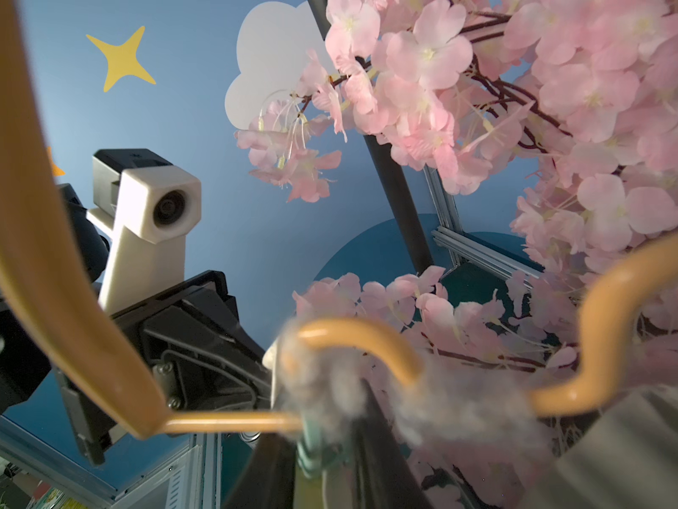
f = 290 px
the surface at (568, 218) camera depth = 0.191 m
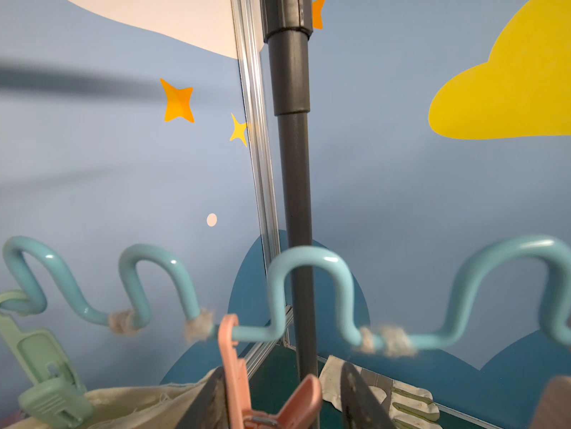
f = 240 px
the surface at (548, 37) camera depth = 0.302 m
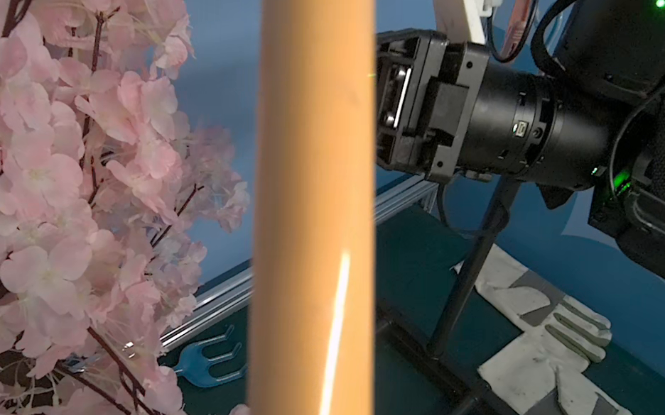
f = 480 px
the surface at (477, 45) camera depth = 0.235 m
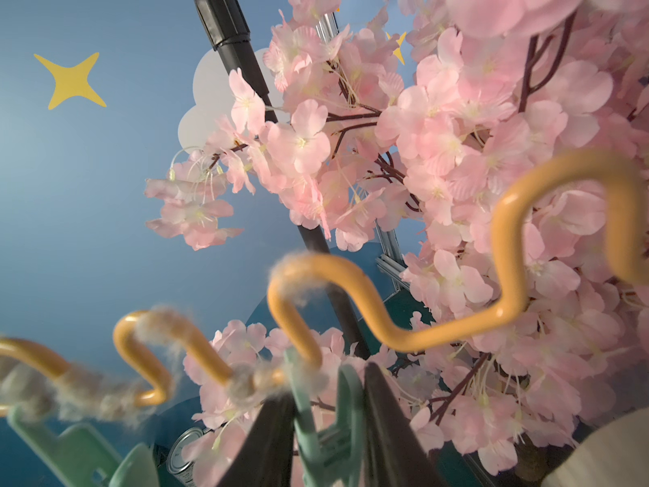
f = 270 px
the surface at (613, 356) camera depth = 0.168 m
